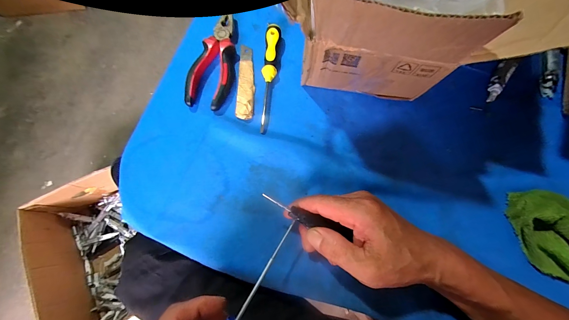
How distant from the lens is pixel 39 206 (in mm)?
737

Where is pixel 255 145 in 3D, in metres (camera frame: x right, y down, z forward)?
(-0.037, -0.018, 0.309)

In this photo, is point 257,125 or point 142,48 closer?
point 257,125

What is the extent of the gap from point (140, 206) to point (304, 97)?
24.9 cm

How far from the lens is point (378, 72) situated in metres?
0.271

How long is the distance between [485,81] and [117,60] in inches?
51.81

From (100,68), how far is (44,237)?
721 millimetres

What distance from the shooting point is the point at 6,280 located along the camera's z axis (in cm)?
82.9

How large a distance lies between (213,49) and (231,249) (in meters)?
0.265

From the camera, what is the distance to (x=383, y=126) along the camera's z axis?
0.324 m

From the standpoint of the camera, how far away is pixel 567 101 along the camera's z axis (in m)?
0.316

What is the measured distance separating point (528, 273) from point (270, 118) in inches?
13.74

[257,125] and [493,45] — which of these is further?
[257,125]

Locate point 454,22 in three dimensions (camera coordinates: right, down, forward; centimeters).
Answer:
(11.6, -9.4, 16.6)

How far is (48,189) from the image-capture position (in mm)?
923

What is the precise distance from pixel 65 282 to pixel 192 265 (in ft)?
2.438

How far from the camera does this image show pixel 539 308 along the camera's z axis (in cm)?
21.1

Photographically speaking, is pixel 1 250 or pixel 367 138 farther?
pixel 1 250

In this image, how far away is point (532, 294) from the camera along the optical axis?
218mm

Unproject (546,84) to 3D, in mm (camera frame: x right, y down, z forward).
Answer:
(362, -105, 336)

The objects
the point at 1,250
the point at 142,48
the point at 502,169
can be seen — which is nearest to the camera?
the point at 502,169

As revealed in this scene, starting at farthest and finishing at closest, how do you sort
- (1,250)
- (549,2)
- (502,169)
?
1. (1,250)
2. (502,169)
3. (549,2)

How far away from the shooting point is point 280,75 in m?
0.344
